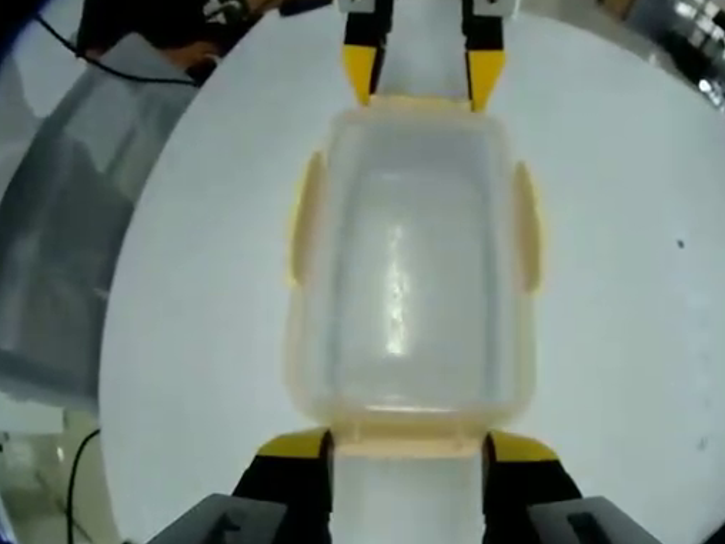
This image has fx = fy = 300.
3D dist the surface at (214, 237) to the surface at (371, 156) (mm):
144
the surface at (371, 156) depth (mm):
215
farther from viewpoint the surface at (180, 297) vs the surface at (571, 407):
surface at (180, 297)
camera-to-surface at (374, 383) distance (mm):
163
